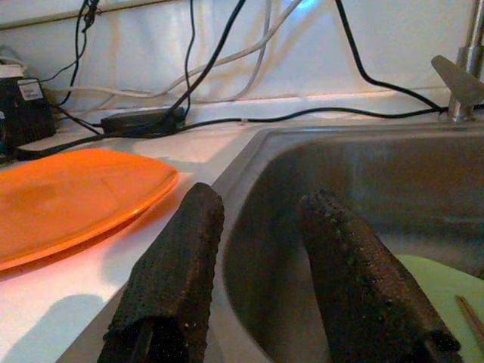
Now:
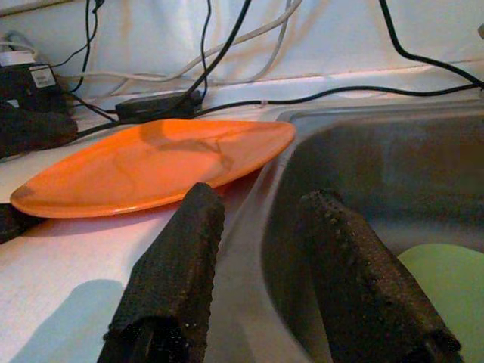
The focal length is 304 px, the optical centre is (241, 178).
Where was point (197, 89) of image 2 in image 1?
[181, 106]
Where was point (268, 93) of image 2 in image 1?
[249, 111]
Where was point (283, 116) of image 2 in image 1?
[261, 133]
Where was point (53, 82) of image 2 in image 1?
[40, 96]
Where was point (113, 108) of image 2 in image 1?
[99, 122]
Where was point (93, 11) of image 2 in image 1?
[83, 31]
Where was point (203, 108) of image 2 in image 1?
[186, 124]
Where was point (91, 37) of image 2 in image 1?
[80, 54]
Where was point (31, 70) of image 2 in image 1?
[19, 84]
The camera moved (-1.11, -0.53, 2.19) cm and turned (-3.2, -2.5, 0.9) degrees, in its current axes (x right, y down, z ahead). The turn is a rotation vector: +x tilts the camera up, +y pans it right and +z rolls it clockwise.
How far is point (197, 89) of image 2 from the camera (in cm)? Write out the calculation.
In image 1: (181, 106)
Lens distortion: small
Corrected for the turn = (181, 106) rotated by (3.2, 2.5, -0.9) degrees = (193, 89)
Shift in x = 193 − 197 = -4 px, too small to triangulate
Depth ≈ 50.0 cm
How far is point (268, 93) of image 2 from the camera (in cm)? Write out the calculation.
In image 1: (249, 111)
Lens distortion: small
Corrected for the turn = (249, 111) rotated by (3.2, 2.5, -0.9) degrees = (261, 93)
Shift in x = 261 − 268 = -7 px, too small to triangulate
Depth ≈ 47.8 cm
